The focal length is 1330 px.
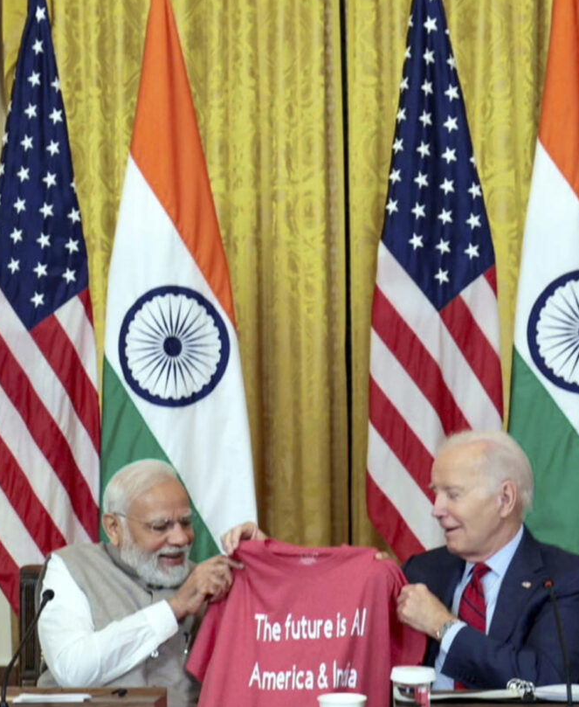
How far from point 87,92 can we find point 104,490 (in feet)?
6.00

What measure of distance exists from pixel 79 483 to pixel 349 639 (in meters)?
1.98

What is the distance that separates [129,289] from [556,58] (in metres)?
1.58

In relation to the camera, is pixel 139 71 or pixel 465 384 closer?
pixel 465 384

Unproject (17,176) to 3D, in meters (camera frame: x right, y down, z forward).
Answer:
(-0.94, -0.61, 4.58)

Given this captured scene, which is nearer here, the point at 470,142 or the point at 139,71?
the point at 470,142

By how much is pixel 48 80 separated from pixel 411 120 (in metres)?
1.26

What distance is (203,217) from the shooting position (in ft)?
14.6

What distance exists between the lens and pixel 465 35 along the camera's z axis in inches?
208

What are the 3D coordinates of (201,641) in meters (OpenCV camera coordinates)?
(-0.21, 0.67, 3.10)

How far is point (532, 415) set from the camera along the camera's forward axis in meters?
4.21

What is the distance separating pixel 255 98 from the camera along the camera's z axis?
210 inches

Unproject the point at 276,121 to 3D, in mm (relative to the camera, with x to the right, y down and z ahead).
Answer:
(-52, -932, 5327)

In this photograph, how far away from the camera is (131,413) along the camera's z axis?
14.2 feet

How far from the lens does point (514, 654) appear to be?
2.88 m

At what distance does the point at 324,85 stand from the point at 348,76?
10 cm

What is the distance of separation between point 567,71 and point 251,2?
5.08ft

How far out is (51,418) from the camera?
4.61 metres

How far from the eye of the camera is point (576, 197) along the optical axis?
168 inches

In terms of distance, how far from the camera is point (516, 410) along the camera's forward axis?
165 inches

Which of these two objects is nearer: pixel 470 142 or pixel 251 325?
pixel 470 142
